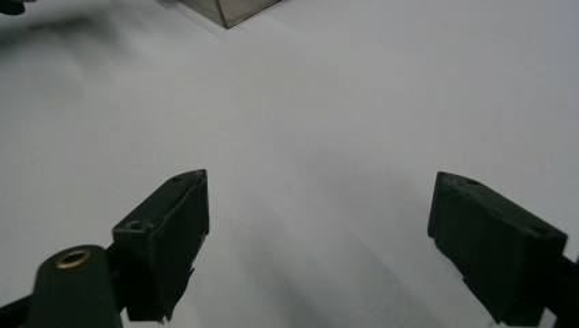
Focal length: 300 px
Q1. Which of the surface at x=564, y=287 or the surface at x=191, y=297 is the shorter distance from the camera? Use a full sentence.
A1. Between the surface at x=564, y=287 and the surface at x=191, y=297, the one that comes first in depth is the surface at x=564, y=287.

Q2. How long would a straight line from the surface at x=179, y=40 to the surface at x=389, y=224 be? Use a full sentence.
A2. From the surface at x=179, y=40 to the surface at x=389, y=224 it is 0.245m.

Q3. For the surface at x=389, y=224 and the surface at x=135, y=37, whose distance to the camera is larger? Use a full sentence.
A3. Of the surface at x=389, y=224 and the surface at x=135, y=37, the more distant from the viewpoint is the surface at x=135, y=37.

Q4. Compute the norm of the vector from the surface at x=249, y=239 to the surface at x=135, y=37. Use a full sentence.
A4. The estimated distance from the surface at x=135, y=37 to the surface at x=249, y=239 is 0.252m.

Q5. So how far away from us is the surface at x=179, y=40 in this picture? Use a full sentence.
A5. The distance from the camera to the surface at x=179, y=40 comes out to 0.271m.

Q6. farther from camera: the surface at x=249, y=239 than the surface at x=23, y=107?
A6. nope

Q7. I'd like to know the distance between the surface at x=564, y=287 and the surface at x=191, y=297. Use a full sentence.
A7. The segment joining the surface at x=564, y=287 and the surface at x=191, y=297 has a length of 0.121m.

